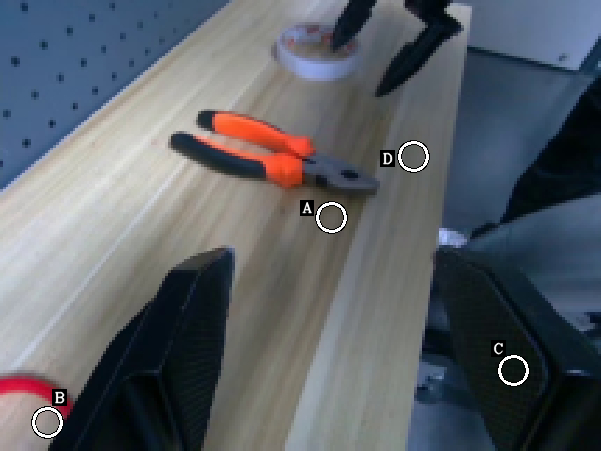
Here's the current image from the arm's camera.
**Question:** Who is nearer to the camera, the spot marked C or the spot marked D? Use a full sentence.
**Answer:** Between the spot marked C and the spot marked D, the one that comes first in depth is the spot marked C.

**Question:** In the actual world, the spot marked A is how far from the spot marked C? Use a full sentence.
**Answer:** The 3D distance between the spot marked A and the spot marked C comes to 19.6 cm.

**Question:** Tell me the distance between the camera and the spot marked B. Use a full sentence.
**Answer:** Measured from the camera, the spot marked B is 17.3 cm away.

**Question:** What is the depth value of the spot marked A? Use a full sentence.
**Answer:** The depth of the spot marked A is 25.9 cm.

